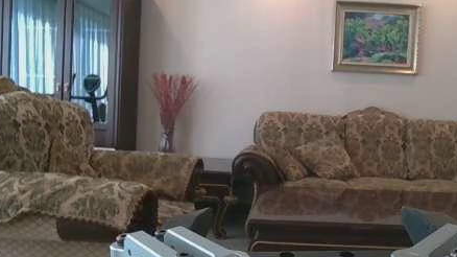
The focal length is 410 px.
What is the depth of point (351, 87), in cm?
384.7
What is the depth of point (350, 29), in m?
3.823
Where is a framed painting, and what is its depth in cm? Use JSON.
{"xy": [376, 37], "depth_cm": 382.5}
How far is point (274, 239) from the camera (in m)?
1.762
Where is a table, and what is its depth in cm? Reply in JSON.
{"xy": [368, 214], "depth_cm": 189.2}
